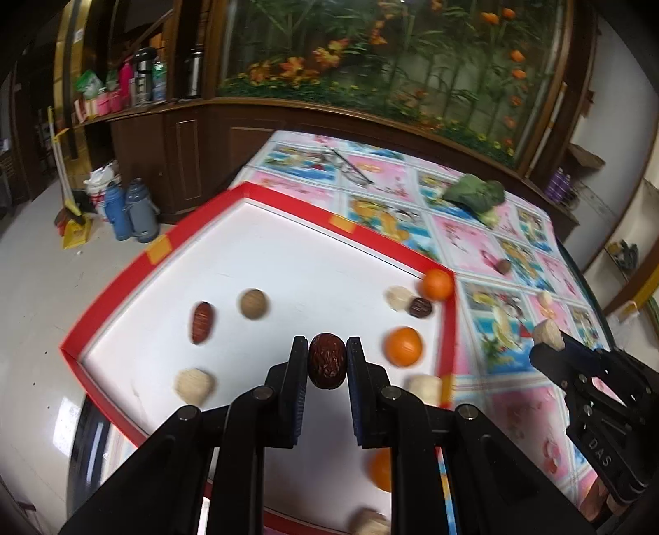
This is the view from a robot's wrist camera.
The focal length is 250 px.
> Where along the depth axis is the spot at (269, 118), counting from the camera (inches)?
Approximately 39.1 inches.
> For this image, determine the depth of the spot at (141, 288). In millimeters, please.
168 millimeters.
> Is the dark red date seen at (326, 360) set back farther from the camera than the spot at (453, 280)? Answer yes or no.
no
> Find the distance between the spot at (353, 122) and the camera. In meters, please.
Looks like 0.992 meters.
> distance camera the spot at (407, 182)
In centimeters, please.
That's 43.3 centimeters.
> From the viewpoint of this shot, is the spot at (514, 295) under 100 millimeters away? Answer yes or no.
no
